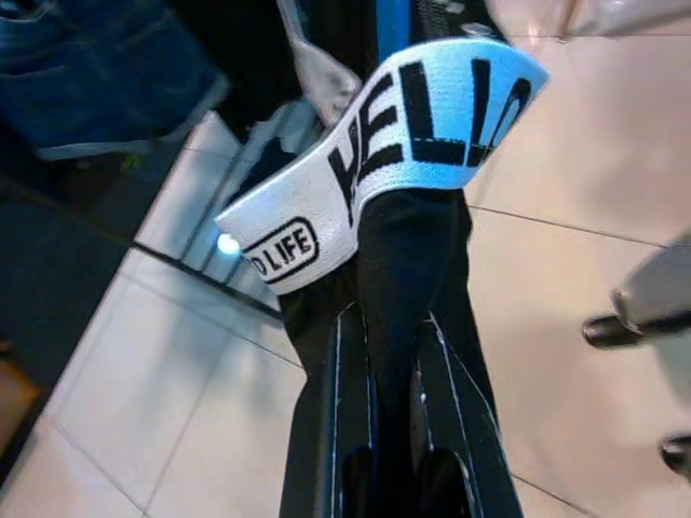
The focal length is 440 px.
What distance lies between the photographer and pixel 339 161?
0.143 meters

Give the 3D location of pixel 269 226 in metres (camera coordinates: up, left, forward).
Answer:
(0.011, 0.027, 0.150)

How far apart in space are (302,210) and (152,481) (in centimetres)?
117.4

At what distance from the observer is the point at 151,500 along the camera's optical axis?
1.045m

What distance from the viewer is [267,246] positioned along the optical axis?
149 mm

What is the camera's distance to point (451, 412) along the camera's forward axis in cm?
6.9

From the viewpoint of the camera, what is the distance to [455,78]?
0.087m

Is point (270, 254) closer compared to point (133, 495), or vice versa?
point (270, 254)

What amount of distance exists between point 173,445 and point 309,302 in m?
1.127

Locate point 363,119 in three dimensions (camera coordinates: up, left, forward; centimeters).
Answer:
(3.2, -0.3, 10.0)

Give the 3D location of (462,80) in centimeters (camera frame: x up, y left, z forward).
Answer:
(3.5, -2.3, 8.7)

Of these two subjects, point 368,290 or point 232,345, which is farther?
point 232,345

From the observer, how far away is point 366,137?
9.8cm

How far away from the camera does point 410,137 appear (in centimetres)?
9.0

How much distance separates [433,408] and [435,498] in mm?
13

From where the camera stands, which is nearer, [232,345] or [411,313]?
[411,313]

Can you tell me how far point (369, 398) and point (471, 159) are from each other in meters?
0.057

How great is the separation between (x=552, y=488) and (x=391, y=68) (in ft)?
3.080

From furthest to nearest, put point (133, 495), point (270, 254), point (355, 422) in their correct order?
point (133, 495), point (270, 254), point (355, 422)

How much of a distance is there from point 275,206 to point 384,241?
0.072 m

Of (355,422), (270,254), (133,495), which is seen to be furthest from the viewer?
(133,495)

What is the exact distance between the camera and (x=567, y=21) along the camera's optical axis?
3.684 feet

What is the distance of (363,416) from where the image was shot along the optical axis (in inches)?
2.71
